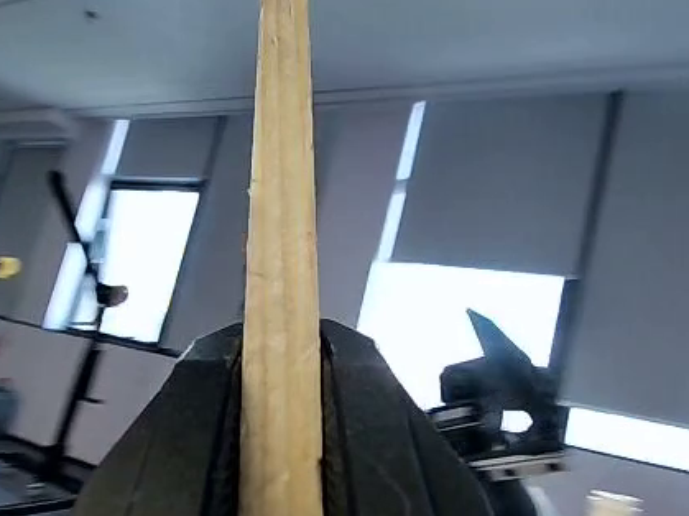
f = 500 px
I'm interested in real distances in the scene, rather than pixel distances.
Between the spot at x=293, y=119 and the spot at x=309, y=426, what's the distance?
0.065 metres.
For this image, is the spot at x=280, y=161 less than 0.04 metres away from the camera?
Nope.
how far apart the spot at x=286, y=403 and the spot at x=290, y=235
0.031 metres.
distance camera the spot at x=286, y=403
0.073 metres.
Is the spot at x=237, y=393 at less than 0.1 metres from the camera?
Yep.
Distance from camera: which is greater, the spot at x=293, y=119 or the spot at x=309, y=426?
The spot at x=293, y=119.
